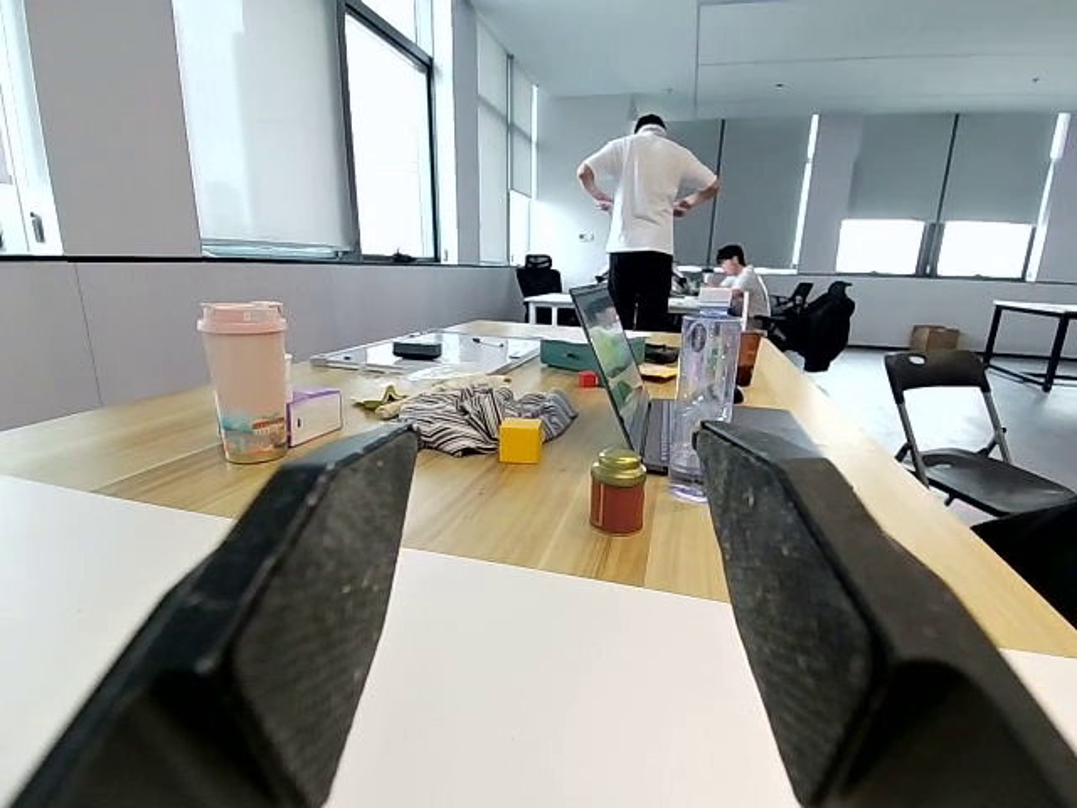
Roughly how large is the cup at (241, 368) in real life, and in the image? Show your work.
Real size ≈ 18.5 cm
Endpoints: (241, 304), (243, 462)
Size in the image = sqrt((243 - 241)^2 + (462 - 304)^2) = 158 px
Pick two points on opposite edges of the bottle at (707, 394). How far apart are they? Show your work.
Real size ≈ 5.6 cm
Endpoints: (677, 391), (732, 397)
Size in the image = sqrt((732 - 677)^2 + (397 - 391)^2) = 55 px
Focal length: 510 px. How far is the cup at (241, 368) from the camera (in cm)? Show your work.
Distance = focal length * real size / size in the image = 510 * 18.5 / 158 = 59.7 cm
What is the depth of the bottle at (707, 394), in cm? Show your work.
Distance = focal length * real size / size in the image = 510 * 5.6 / 55 = 51.9 cm
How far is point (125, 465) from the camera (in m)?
0.585
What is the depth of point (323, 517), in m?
0.066
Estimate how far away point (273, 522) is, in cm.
6.1
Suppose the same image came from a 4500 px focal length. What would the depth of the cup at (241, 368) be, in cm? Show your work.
Distance = focal length * real size / size in the image = 4500 * 18.5 / 158 = 526.9 cm
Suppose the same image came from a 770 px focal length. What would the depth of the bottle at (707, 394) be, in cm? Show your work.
Distance = focal length * real size / size in the image = 770 * 5.6 / 55 = 78.4 cm
